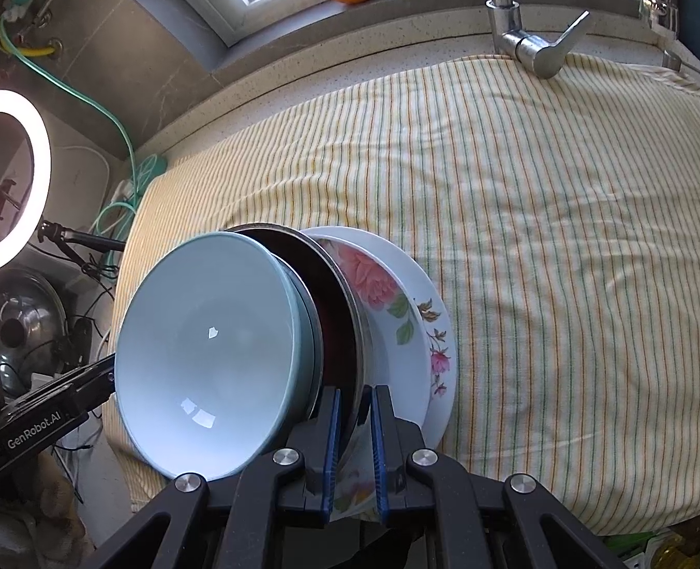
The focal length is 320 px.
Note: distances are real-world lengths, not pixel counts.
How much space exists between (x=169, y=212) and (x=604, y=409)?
0.513m

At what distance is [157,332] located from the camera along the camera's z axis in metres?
0.142

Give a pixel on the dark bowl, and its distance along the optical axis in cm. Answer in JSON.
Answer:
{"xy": [337, 309], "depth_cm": 13.6}

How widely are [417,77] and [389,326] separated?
285 mm

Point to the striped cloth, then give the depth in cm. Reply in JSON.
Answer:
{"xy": [559, 210], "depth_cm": 19.1}

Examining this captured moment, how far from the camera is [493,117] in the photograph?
23.7 cm

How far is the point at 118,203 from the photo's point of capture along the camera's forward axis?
45.1 centimetres

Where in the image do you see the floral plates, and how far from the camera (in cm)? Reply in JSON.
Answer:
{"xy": [404, 315], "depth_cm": 16.3}

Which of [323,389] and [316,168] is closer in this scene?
[323,389]

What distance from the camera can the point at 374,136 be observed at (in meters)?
0.276

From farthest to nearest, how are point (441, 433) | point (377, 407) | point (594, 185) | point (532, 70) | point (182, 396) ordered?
point (532, 70)
point (594, 185)
point (441, 433)
point (182, 396)
point (377, 407)

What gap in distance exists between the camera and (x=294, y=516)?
0.060m

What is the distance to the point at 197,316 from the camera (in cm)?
14.5

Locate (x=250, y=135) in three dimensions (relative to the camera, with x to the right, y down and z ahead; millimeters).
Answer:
(-130, -198, 376)

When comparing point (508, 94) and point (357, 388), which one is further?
point (508, 94)

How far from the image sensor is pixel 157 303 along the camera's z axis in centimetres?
14.5

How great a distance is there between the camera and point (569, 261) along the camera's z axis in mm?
179

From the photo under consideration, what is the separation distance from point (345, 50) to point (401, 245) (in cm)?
37.6

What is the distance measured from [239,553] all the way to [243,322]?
0.103 m

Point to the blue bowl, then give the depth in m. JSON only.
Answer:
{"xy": [208, 351], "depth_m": 0.140}

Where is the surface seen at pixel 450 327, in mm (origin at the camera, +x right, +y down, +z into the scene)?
(56, 24, 173)
